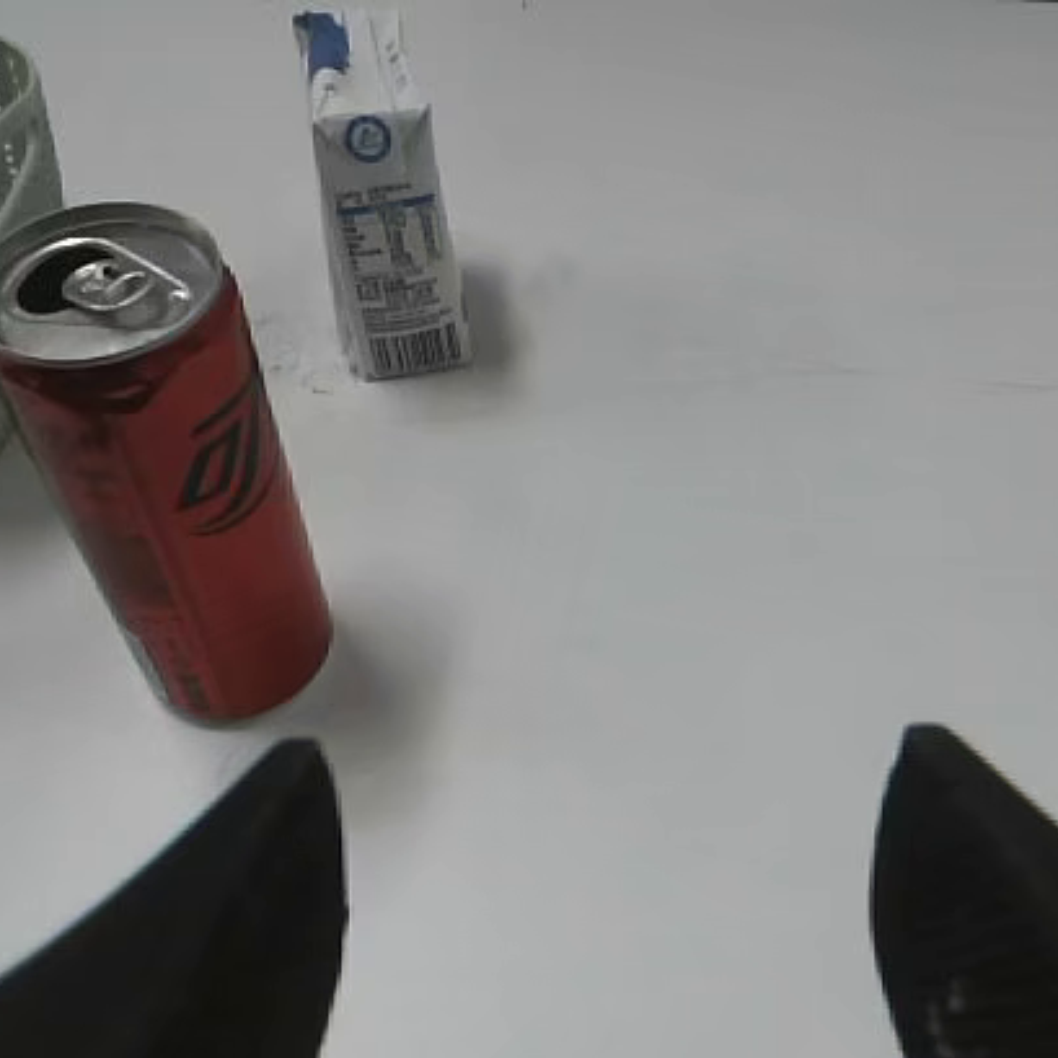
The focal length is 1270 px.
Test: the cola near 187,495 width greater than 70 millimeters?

No.

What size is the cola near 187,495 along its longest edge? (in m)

It's 0.145 meters long.

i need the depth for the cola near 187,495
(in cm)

Roughly 29.2 centimeters from the viewpoint.

